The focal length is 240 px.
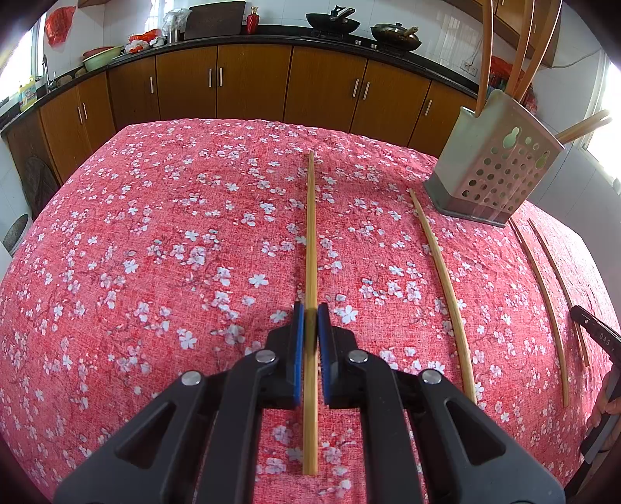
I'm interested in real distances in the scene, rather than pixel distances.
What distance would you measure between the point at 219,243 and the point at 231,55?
1.232 metres

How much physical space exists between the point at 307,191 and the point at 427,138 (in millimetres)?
1407

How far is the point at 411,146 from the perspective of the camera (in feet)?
4.181

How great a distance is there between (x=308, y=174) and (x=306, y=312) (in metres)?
0.136

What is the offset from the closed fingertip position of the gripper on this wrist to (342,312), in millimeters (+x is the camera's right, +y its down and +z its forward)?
(19, -1, 4)

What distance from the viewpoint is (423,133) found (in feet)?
3.899

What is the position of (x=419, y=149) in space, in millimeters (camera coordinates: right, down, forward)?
(688, -655, 1283)

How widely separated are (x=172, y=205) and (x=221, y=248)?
0.066 metres

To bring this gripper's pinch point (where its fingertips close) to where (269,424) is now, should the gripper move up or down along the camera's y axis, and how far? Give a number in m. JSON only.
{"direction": "down", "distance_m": 0.046}

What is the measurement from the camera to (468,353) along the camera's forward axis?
0.389 feet

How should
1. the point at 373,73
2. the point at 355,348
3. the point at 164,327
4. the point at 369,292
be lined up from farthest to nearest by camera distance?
the point at 373,73 > the point at 369,292 > the point at 164,327 > the point at 355,348

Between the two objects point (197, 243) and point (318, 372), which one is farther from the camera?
point (197, 243)

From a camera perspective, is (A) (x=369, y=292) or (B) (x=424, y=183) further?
(B) (x=424, y=183)

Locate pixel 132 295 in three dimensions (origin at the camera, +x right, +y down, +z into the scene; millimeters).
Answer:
(-109, 26, 115)

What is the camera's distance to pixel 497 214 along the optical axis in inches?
8.58

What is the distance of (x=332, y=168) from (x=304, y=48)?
3.579 ft

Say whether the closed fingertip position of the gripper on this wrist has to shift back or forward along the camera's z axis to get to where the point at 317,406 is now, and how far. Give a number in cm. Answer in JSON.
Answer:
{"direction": "back", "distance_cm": 3.2}

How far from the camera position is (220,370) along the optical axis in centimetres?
10.3

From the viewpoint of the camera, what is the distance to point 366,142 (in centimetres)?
28.6

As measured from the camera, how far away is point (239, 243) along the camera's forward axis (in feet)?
0.505

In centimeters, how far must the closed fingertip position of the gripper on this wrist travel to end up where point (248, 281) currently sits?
4.1

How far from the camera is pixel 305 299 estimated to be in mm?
134

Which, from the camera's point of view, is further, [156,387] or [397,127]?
[397,127]

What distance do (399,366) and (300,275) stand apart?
3.17 inches

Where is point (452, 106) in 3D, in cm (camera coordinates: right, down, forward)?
(83.7, -86.5, 101.6)

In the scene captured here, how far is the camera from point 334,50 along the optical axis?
2.775ft

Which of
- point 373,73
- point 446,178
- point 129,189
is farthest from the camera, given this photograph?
point 373,73
